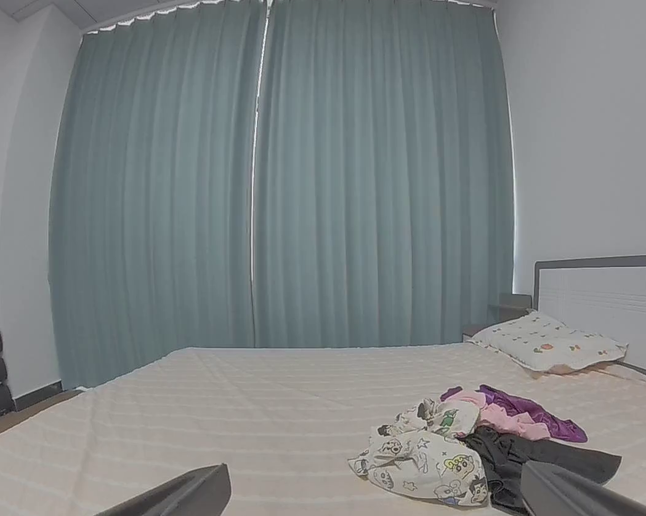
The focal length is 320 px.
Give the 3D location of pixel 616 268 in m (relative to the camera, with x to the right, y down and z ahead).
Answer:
(1.174, -0.006, 0.974)

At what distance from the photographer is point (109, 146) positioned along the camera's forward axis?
6.944 ft

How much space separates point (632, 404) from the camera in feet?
1.89

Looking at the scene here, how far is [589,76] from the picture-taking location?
3.700 feet

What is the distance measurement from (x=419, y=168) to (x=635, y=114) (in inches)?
49.66

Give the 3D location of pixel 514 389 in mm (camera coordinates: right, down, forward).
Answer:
(595, 401, 828)

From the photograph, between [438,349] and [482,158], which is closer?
[438,349]

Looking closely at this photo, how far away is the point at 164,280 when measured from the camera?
2.04 m

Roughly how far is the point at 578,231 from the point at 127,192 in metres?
2.71

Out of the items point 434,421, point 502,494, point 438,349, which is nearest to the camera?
point 502,494

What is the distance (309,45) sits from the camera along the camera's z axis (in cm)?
206.7

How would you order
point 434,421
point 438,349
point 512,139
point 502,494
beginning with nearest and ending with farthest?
point 502,494 < point 434,421 < point 438,349 < point 512,139

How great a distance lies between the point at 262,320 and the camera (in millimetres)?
1978

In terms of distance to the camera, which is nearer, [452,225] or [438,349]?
[438,349]

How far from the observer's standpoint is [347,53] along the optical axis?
2.06 meters

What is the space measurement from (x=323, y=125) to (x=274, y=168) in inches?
16.12

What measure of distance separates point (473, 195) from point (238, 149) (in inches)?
60.76

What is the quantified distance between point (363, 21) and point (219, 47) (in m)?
1.02

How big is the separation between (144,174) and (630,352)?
2.83m

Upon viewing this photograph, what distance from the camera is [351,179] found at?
6.556 feet

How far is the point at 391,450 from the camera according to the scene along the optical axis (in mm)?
478

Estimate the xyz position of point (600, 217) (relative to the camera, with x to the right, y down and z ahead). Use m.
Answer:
(1.207, -0.232, 1.106)
